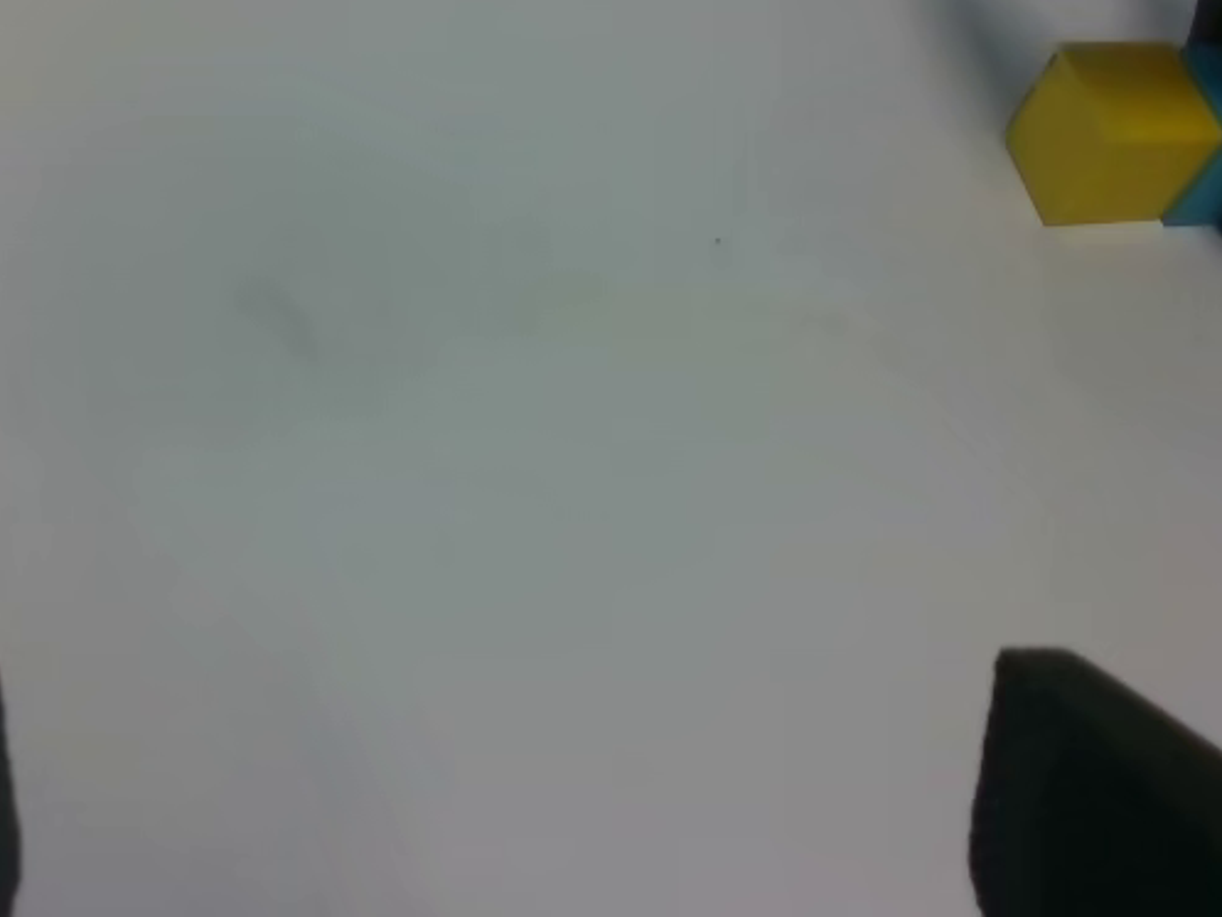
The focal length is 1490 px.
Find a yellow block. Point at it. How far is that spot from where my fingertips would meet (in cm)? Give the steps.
Where the fingertips would meet: at (509, 699), depth ≈ 12.4 cm
Yellow block: at (1112, 131), depth ≈ 43.4 cm
Forward = object depth - fingertip depth = 43.4 - 12.4 = 31.0 cm
Right of the fingertips ≈ 18.2 cm
Down from the fingertips ≈ -8.9 cm
Straight-line distance = sqrt(forward^2 + right^2 + down^2) = sqrt(31.0^2 + 18.2^2 + (-8.9)^2) = 37.0 cm
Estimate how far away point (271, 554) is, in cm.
37.8
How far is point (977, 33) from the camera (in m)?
0.510
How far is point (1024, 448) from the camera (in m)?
0.417
